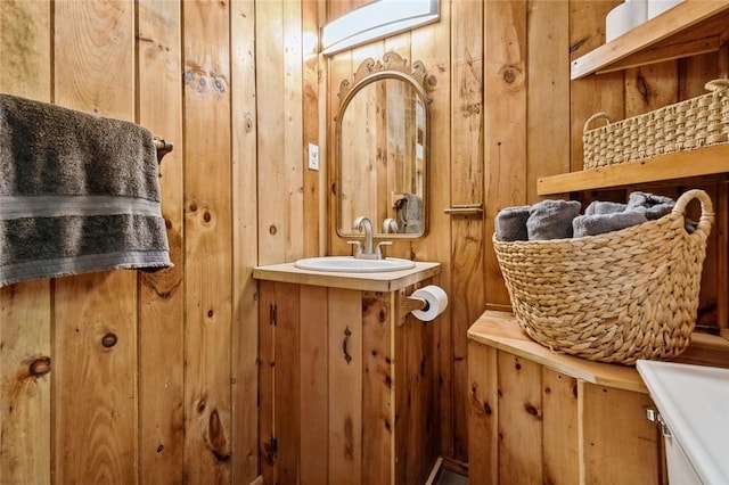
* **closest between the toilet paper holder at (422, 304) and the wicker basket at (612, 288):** The wicker basket.
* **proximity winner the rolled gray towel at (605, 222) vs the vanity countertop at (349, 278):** The rolled gray towel.
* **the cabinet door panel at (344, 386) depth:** 113 cm.
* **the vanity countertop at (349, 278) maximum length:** 53 cm.
